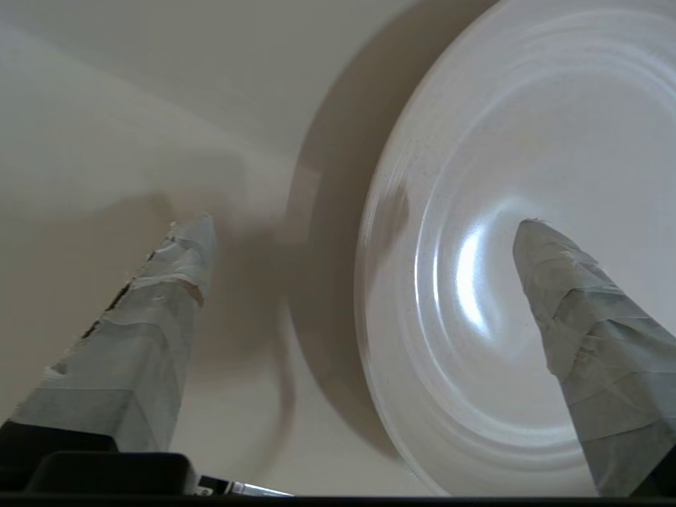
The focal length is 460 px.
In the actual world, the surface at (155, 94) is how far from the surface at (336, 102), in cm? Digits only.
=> 5.6
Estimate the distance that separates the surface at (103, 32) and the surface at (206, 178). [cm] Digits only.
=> 4.8
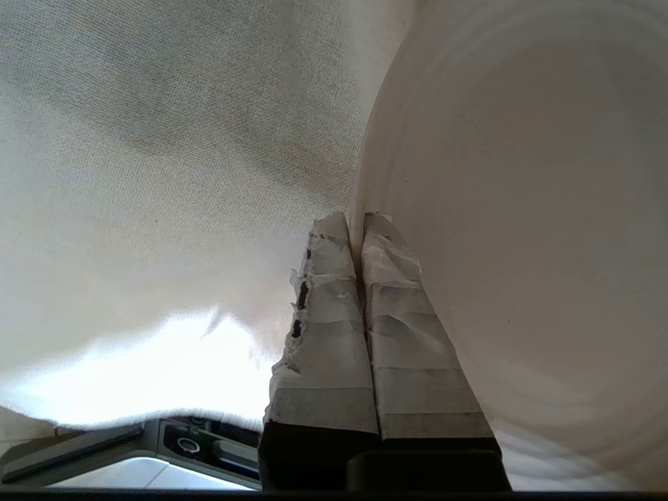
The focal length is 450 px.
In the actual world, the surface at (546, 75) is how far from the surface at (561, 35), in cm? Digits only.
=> 1.3
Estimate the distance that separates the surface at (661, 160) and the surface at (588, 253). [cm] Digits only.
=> 4.7
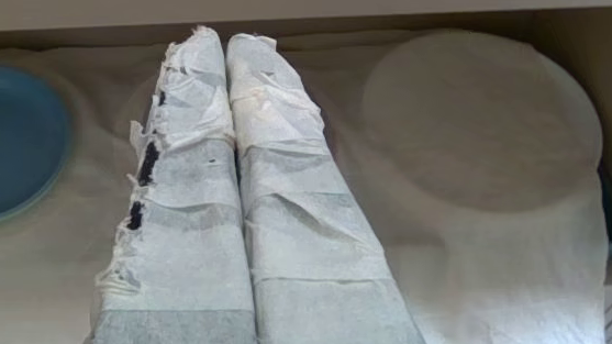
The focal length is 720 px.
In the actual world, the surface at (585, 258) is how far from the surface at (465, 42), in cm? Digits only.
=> 27.5
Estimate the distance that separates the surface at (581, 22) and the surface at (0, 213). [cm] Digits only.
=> 67.7
